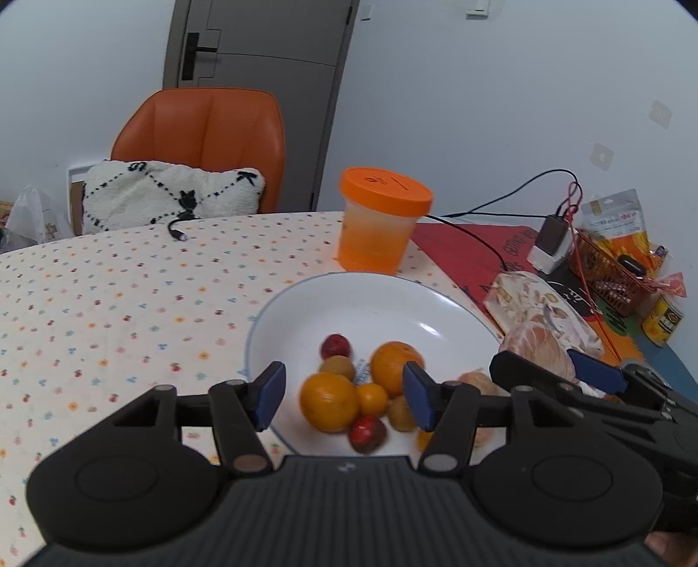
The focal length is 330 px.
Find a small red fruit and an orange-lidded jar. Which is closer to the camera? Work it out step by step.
Small red fruit: at (335, 345), depth ≈ 23.6 cm
Orange-lidded jar: at (386, 203), depth ≈ 29.9 cm
Compare the depths: 23.6 < 29.9
Closer: small red fruit
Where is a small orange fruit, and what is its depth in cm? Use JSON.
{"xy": [371, 394], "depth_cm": 20.0}
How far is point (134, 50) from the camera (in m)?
0.865
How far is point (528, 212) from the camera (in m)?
0.740
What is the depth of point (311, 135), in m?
1.539
